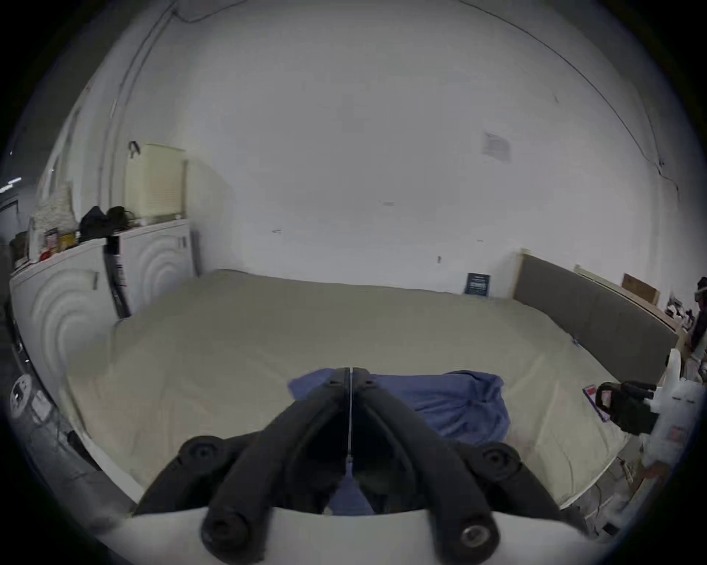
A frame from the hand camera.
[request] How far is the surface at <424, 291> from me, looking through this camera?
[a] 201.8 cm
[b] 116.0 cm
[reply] [b] 116.0 cm
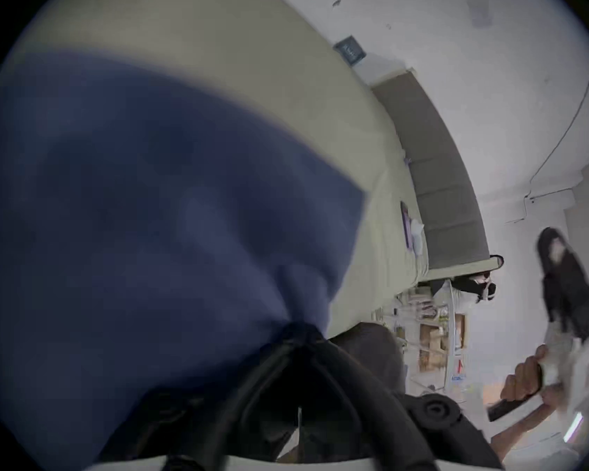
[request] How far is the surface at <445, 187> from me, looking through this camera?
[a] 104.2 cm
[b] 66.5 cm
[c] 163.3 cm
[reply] [b] 66.5 cm
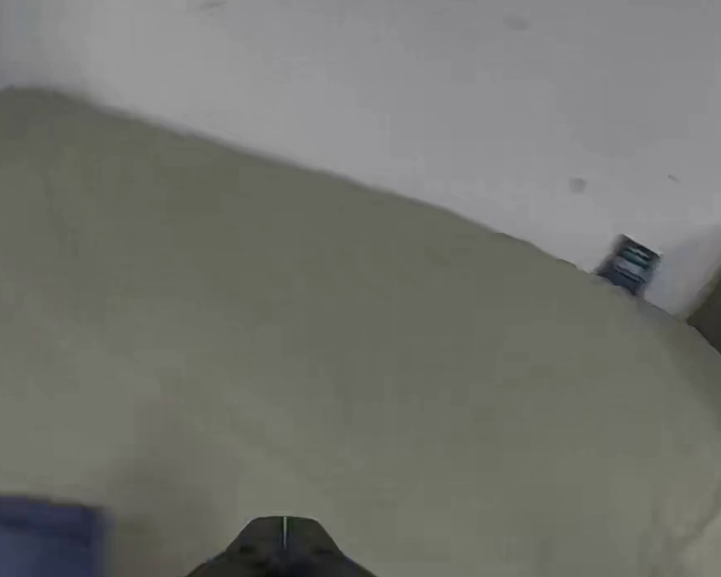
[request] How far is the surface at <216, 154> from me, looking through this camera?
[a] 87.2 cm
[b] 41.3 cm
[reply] [a] 87.2 cm
